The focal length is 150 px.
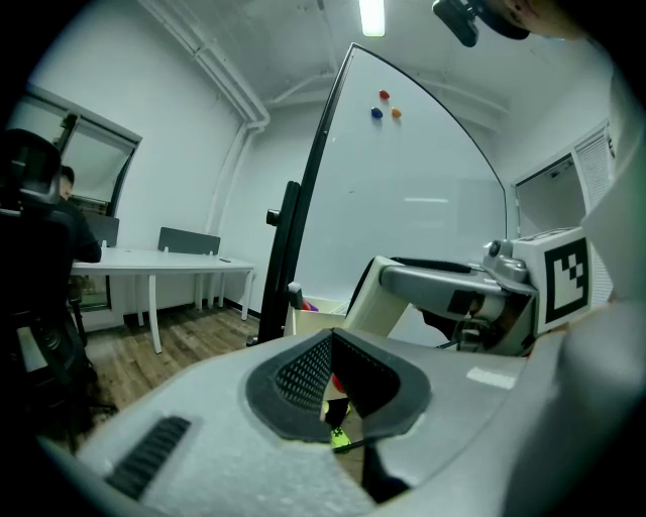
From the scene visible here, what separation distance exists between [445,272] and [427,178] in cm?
31.6

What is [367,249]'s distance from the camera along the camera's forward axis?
26.1 cm

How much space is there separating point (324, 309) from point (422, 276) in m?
0.169

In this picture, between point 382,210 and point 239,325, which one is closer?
point 382,210

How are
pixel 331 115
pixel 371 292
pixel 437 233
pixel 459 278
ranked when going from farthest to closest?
pixel 437 233, pixel 331 115, pixel 371 292, pixel 459 278

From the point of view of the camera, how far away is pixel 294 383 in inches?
2.44

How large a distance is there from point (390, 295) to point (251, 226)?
2135mm

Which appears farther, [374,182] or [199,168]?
[199,168]

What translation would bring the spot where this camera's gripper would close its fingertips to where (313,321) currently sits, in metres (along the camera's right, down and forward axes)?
(-0.025, 0.032, 0.076)

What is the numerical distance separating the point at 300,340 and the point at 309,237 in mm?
164

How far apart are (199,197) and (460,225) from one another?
2407 millimetres

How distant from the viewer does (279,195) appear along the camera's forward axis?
1.861 metres

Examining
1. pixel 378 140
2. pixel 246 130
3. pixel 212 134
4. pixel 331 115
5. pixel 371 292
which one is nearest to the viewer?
pixel 371 292

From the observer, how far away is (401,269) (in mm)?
121

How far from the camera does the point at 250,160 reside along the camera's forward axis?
1.992 m

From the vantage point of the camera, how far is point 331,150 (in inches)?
9.12

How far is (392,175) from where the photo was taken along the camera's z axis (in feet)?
0.887

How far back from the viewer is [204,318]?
1.503 metres

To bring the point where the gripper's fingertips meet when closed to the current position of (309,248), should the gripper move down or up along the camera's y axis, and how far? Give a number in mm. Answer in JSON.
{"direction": "up", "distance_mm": 64}

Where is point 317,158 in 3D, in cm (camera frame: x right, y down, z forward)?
(-1.5, -16.0, 22.4)

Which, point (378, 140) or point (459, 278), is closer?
point (459, 278)

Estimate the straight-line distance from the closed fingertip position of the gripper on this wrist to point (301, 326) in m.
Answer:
0.090

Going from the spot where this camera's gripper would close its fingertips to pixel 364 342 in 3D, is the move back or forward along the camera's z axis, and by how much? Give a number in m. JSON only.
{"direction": "back", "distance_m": 0.028}

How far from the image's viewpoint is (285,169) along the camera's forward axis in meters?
1.858

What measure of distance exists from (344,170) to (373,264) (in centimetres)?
18.0

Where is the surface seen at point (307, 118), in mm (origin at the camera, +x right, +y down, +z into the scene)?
(-290, -2071, 1826)

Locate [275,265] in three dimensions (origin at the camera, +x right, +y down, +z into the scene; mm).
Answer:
(-73, 13, 208)
